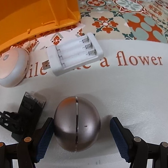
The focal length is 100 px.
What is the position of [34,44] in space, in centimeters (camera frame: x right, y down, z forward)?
(-9.3, -7.6, 16.9)

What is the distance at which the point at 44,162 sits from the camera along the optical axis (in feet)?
0.351

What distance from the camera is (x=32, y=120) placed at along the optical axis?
0.112 meters

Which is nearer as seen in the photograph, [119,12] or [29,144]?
[29,144]

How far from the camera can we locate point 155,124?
4.44 inches

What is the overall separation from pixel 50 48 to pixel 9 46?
0.108 m

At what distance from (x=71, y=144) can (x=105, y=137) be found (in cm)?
4.7

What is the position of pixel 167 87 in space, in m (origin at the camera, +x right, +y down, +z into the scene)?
(0.136, 0.002, 0.127)

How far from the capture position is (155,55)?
14.5 cm

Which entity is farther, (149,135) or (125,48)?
(125,48)

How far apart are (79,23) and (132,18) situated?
0.120m

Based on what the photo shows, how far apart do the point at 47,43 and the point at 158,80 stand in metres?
0.198

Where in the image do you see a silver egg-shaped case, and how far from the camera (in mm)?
(77, 124), 93 mm

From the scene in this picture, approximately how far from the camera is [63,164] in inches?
4.17

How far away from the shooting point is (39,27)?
16.1cm

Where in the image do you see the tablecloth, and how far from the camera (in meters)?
(139, 86), 0.131 meters

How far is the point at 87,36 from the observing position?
0.484ft

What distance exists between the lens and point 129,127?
11.6 cm
